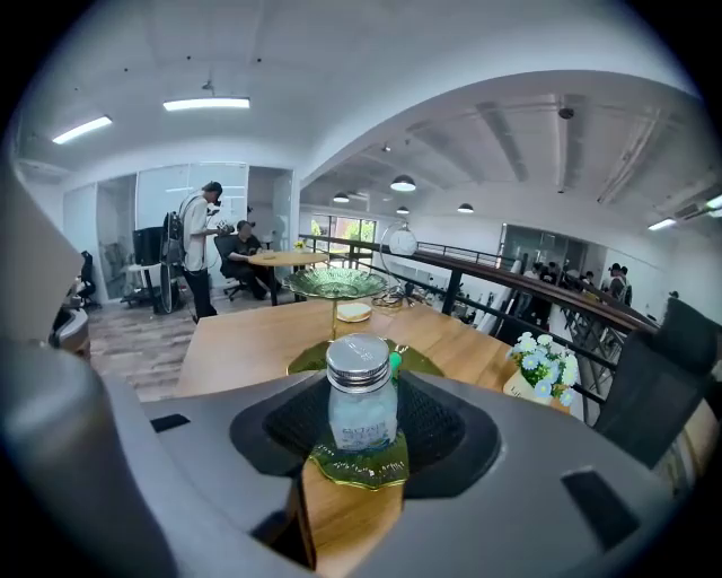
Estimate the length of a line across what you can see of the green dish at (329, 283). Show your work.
True size ≈ 16.2 cm
Opposite edges: (284, 283), (386, 283)
Size in the image = 386 − 284 = 102 px
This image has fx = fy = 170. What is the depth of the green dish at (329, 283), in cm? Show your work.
Depth = focal length × true size / size in the image = 170 × 16.2 / 102 = 27.0 cm
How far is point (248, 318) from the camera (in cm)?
58.4
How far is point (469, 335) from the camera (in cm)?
60.0
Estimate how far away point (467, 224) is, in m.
4.815
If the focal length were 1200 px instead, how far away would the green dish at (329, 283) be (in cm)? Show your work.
Depth = focal length × true size / size in the image = 1200 × 16.2 / 102 = 190.6 cm
